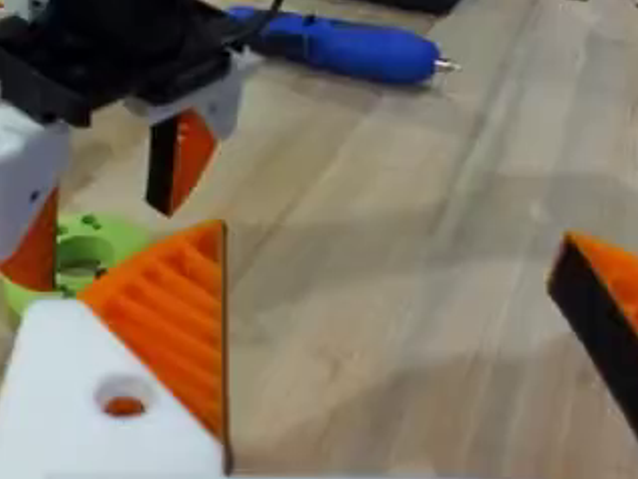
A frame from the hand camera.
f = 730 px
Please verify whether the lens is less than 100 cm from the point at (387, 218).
Yes.
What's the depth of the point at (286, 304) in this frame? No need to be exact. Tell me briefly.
About 42 cm.
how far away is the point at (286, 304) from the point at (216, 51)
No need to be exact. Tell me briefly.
That's roughly 17 cm.
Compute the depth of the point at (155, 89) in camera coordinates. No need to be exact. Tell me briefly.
It's 28 cm away.
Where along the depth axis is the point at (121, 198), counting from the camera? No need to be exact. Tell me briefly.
I'd estimate 49 cm.
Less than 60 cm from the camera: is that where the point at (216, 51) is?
Yes.
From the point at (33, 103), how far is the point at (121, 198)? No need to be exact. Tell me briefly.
It comes to 23 cm.
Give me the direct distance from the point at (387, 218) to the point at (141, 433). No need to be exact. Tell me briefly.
About 38 cm, straight-line.
